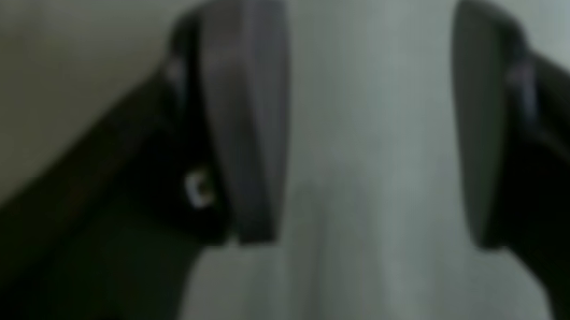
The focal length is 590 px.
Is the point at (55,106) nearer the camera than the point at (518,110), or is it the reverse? The point at (518,110)
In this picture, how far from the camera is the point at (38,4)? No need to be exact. 176 mm
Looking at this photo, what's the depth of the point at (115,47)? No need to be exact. 179 mm
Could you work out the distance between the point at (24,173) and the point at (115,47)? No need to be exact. 44 mm
